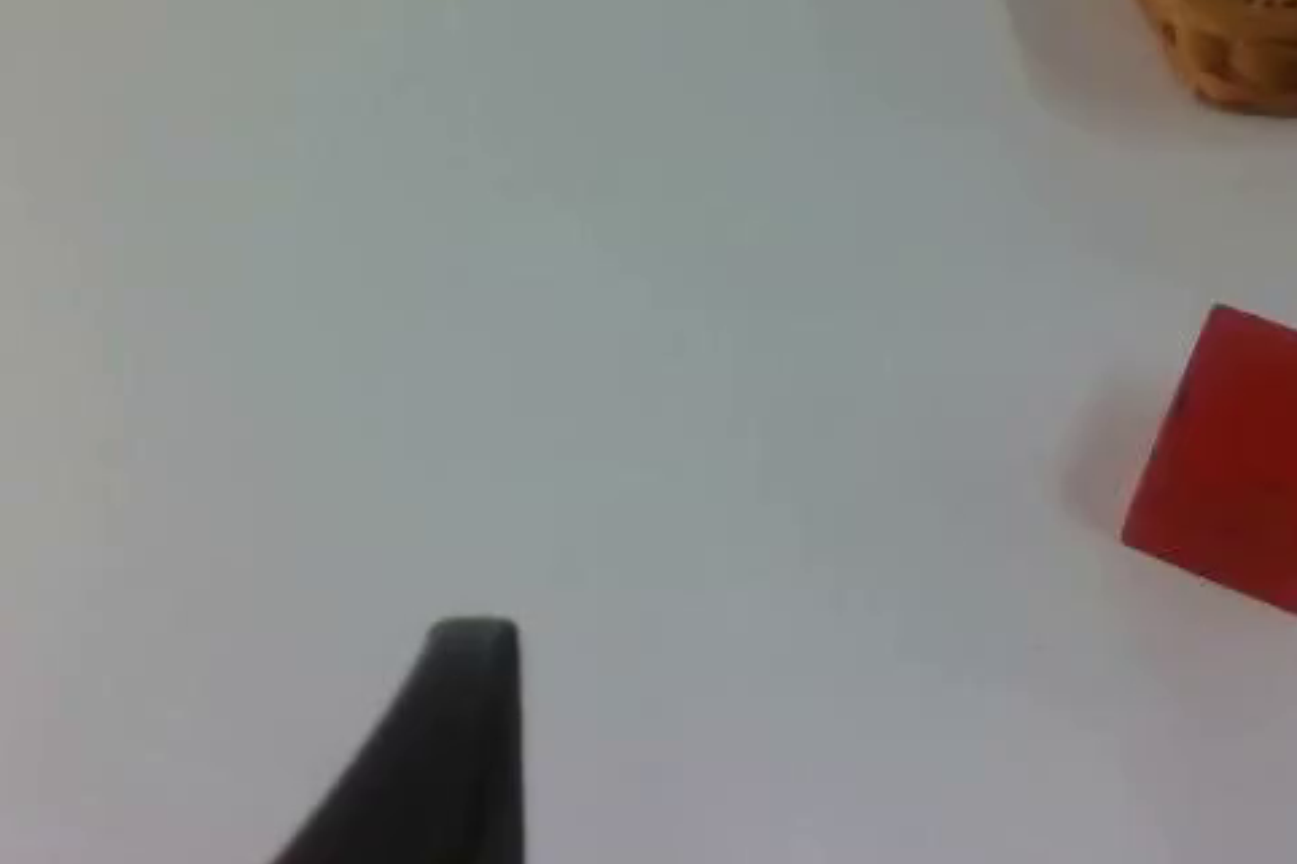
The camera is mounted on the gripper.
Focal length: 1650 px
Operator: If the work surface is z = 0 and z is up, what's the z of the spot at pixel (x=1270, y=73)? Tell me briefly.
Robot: Its height is 3.1 centimeters.
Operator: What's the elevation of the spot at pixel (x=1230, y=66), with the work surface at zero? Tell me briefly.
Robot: It's 3.1 centimeters up.
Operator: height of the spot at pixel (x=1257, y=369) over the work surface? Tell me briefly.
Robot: Its height is 4.9 centimeters.
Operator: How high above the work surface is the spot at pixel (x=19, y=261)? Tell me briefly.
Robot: It's 0.0 centimeters up.
